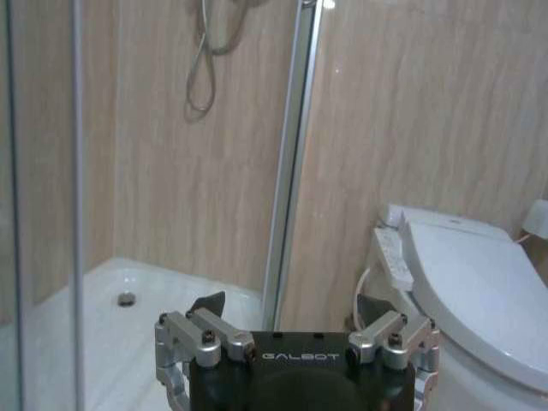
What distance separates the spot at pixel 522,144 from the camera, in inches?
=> approx. 48 inches
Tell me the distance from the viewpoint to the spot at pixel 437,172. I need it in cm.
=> approx. 126 centimetres
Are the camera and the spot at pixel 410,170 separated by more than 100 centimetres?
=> yes
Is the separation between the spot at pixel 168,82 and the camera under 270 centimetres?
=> yes
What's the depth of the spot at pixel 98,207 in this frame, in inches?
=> approx. 49 inches
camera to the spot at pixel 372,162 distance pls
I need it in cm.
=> approx. 126 centimetres
